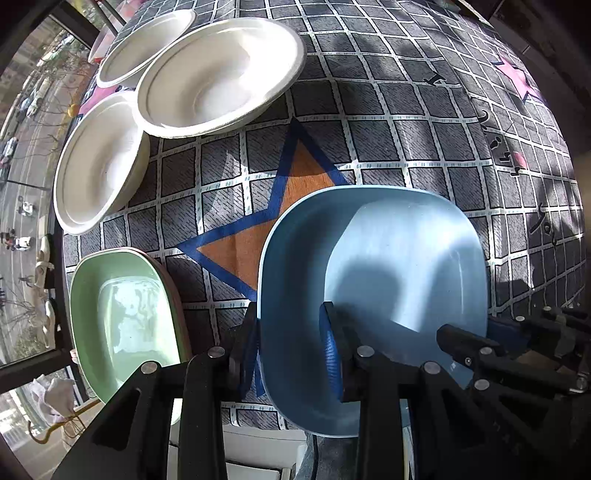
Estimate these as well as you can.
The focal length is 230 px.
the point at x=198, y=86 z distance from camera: 0.162 metres
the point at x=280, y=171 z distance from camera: 0.157 metres
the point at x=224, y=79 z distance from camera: 0.161 metres
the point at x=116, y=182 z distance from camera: 0.168 metres
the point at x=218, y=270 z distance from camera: 0.160 metres
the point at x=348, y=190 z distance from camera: 0.119 metres
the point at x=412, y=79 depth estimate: 0.147 metres
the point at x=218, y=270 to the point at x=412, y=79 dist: 0.245 metres
